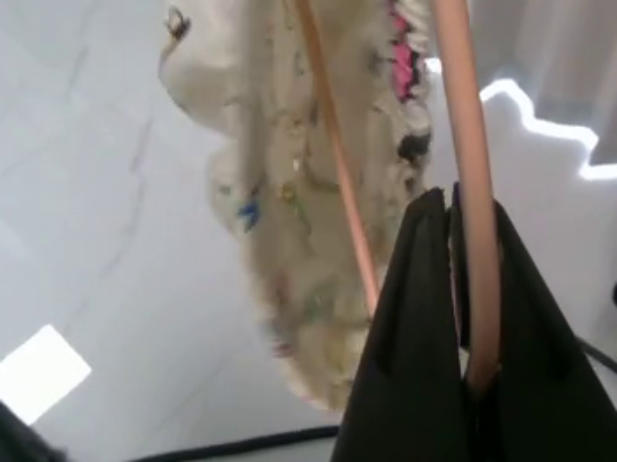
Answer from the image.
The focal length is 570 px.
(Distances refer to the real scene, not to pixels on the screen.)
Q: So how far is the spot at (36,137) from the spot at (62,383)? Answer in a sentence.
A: From the spot at (36,137) to the spot at (62,383) it is 0.7 m.
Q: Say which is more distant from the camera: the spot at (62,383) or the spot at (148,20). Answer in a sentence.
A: Given the spot at (62,383) and the spot at (148,20), the farther one from the lens is the spot at (148,20).
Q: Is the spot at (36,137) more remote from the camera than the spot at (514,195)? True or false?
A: true
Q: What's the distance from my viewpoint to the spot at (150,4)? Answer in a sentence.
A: The distance from the camera to the spot at (150,4) is 1.7 m.
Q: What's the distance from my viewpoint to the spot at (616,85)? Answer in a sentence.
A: Seen from the camera, the spot at (616,85) lies at a depth of 1.2 m.
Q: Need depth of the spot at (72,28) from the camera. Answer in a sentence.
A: The camera is separated from the spot at (72,28) by 1.7 m.
